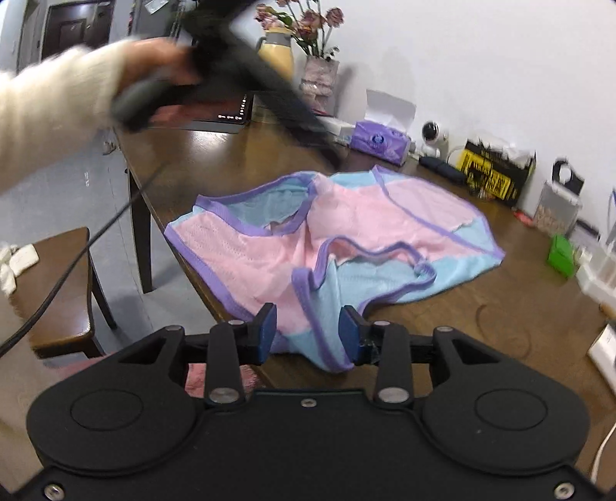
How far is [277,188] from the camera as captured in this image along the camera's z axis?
367mm

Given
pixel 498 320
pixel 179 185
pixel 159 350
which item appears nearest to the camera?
pixel 159 350

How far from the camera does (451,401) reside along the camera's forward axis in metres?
0.049

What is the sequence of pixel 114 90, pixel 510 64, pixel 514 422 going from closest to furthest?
1. pixel 514 422
2. pixel 114 90
3. pixel 510 64

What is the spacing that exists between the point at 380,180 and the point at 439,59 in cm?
56.8

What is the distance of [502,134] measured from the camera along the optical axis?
0.626 m

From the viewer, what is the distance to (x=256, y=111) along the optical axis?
76.5 centimetres

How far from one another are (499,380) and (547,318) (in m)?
0.327

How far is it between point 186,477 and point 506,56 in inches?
36.84

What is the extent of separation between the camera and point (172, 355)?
0.225 ft

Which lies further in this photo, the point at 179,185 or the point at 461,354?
the point at 179,185

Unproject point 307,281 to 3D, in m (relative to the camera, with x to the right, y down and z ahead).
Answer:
(-0.001, 0.027, 0.207)

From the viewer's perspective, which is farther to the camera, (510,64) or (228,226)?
(510,64)

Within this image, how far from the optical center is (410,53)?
754mm

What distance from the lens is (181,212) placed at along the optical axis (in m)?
0.299

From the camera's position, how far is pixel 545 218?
0.516 metres

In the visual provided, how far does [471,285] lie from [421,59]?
0.800m

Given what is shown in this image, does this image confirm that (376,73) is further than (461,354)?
Yes

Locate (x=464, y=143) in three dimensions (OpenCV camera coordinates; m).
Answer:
(0.459, -0.293, 0.723)

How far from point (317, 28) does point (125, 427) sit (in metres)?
1.043

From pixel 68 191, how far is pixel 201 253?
2.279 metres

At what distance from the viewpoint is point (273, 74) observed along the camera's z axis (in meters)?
0.177

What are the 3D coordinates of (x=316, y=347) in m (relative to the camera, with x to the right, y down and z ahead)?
(0.005, 0.065, 0.174)
